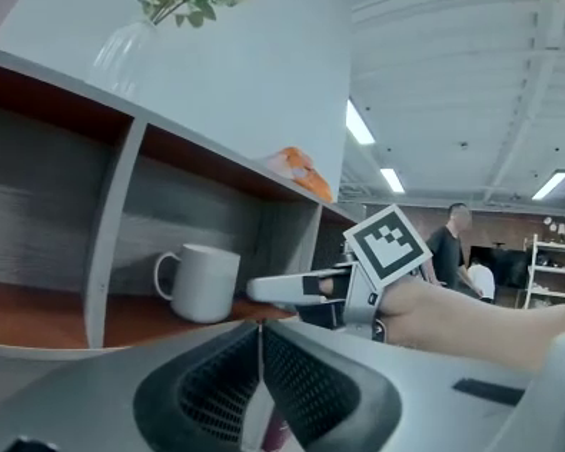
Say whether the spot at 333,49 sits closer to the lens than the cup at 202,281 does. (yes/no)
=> no
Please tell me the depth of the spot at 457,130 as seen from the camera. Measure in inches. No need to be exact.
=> 90 in
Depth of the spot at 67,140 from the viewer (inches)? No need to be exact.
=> 7 in
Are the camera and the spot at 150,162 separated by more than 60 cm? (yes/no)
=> no
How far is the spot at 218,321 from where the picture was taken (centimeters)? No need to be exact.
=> 27 cm
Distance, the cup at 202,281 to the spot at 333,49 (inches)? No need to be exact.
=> 36 in
